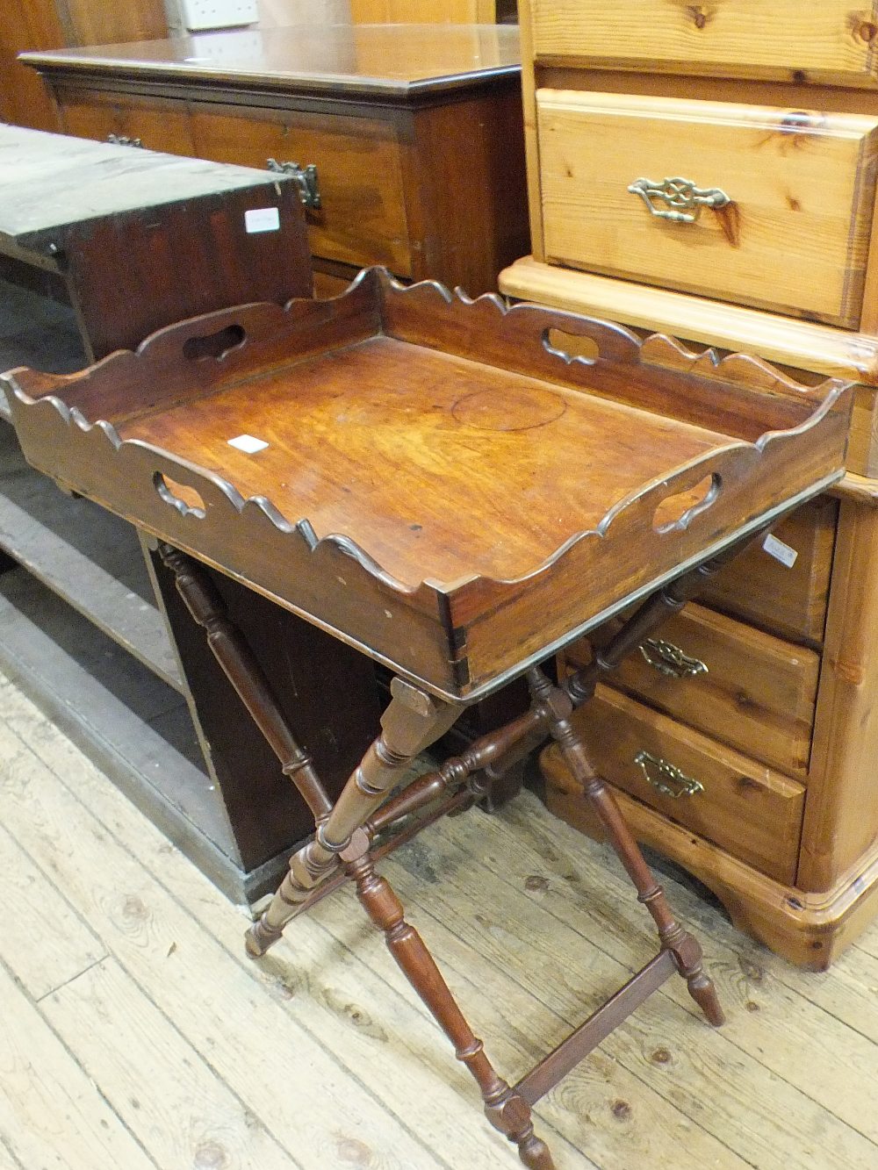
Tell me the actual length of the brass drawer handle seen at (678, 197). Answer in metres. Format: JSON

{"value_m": 0.1}

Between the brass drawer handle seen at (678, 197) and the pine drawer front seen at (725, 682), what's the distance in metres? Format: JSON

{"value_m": 0.6}

